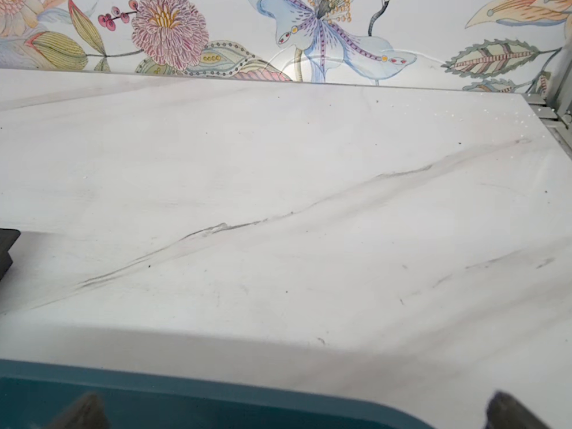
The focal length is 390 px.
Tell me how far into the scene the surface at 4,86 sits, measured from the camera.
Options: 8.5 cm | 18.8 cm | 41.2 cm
41.2 cm
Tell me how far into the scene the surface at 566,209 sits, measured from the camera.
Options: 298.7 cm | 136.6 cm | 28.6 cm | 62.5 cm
28.6 cm
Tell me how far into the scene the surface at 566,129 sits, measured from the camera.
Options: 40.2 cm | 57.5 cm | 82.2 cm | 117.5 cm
40.2 cm
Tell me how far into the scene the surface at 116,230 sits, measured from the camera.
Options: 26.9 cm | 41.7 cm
26.9 cm
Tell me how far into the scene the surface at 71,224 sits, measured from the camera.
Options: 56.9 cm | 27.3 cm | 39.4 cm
27.3 cm
